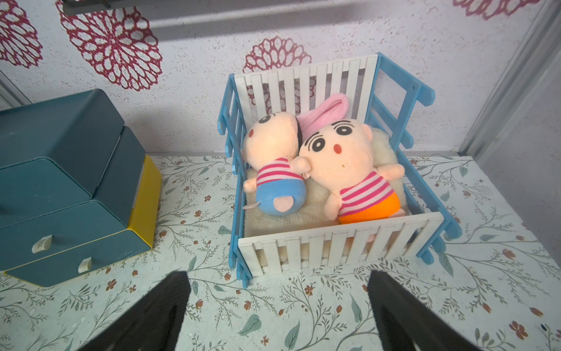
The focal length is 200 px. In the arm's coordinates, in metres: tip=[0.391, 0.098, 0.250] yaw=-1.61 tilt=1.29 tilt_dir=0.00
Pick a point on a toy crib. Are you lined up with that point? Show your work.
Toy crib: pixel (334, 243)
Going straight down, the gripper lands: below the image
Offset right in the image ≈ 0.059 m
Offset up in the image ≈ 0.103 m
Image right, in the arm's axes = (cos(yaw), sin(yaw)) = (cos(-1.61), sin(-1.61)) = (-0.039, -0.999)
Image up, in the arm's axes = (-sin(yaw), cos(yaw)) = (0.999, -0.039)
Move = offset right * image right + offset up * image up = 0.059 * (-0.039, -0.999) + 0.103 * (0.999, -0.039) = (0.101, -0.063) m
New position = tip + move = (0.391, 0.098) + (0.101, -0.063) = (0.492, 0.035) m
Distance to move = sqrt(0.101^2 + (-0.063)^2) = 0.119 m
Lined up (within 0.02 m)? 0.119 >= 0.02, so no
